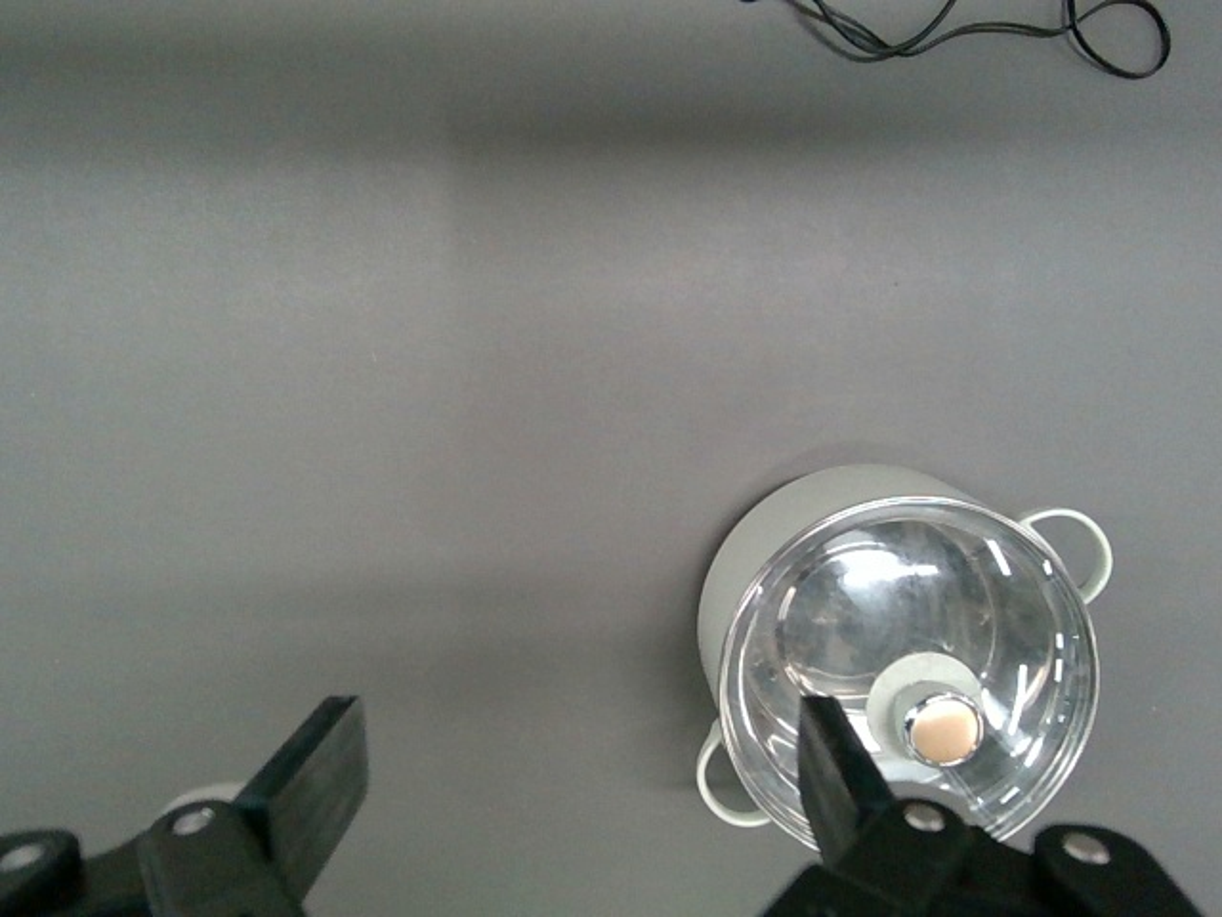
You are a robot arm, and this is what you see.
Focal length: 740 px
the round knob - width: 0.045 m.
